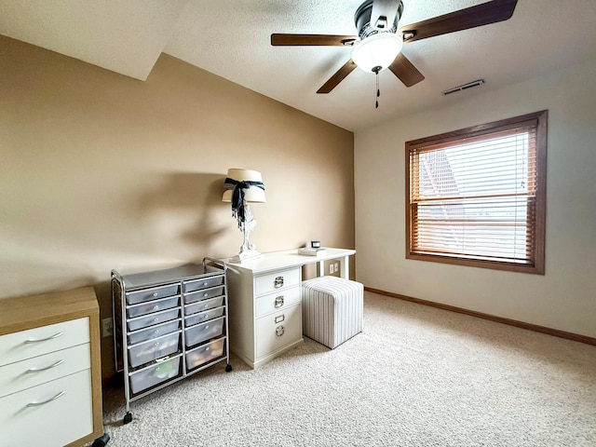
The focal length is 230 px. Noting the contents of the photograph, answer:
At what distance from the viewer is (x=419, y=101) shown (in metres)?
2.68

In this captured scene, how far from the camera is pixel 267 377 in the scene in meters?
1.68

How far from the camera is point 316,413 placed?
1.37m

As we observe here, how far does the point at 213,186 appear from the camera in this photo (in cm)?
217

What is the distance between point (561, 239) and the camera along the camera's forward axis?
2.17 metres

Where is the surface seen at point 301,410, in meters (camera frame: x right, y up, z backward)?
(0.02, -1.13, -1.39)

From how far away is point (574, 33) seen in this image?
5.45 feet

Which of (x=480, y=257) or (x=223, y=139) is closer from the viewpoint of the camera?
(x=223, y=139)

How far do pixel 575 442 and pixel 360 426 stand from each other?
1.07 m

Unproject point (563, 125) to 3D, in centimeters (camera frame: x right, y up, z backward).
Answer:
(246, 91, -213)

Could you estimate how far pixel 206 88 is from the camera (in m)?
2.11

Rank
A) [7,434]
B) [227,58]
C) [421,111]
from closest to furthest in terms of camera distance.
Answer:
[7,434], [227,58], [421,111]

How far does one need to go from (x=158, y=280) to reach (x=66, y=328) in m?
0.45

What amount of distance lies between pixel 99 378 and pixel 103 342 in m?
0.58

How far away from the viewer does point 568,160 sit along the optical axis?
2115 millimetres

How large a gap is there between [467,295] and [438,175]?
4.89ft

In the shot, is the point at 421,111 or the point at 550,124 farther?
the point at 421,111

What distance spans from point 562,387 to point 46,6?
12.5 ft

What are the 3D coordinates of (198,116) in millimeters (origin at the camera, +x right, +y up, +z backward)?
(-895, 963, -2076)

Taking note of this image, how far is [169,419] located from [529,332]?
3178mm

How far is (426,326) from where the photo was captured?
244cm

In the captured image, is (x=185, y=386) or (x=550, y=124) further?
(x=550, y=124)

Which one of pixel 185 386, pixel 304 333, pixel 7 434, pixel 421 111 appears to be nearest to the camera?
pixel 7 434
